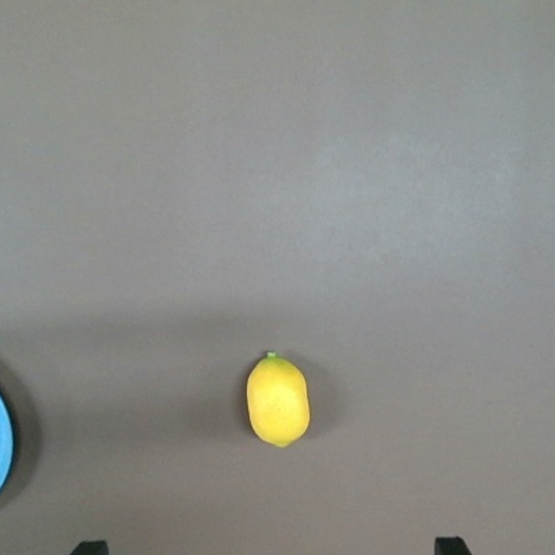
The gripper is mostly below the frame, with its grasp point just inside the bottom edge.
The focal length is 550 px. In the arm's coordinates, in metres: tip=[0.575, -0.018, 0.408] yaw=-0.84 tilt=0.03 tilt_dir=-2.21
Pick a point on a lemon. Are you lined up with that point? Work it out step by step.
Lemon: pixel (276, 384)
Going straight down, the gripper lands at: (293, 346)
Offset right in the picture: about -0.016 m
Offset up in the picture: about -0.027 m
Picture right, in the arm's axes = (cos(yaw), sin(yaw)) = (cos(-0.84), sin(-0.84)) = (0.667, -0.745)
Picture up, in the arm's axes = (-sin(yaw), cos(yaw)) = (0.745, 0.667)
Move = offset right * picture right + offset up * picture up = -0.016 * (0.667, -0.745) + (-0.027) * (0.745, 0.667) = (-0.031, -0.006) m
Goal = tip + move = (0.575, -0.018) + (-0.031, -0.006) = (0.544, -0.024) m
Length of the move = sqrt((-0.031)^2 + (-0.006)^2) = 0.032 m
Lined up (within 0.02 m)? 0.032 >= 0.02, so no
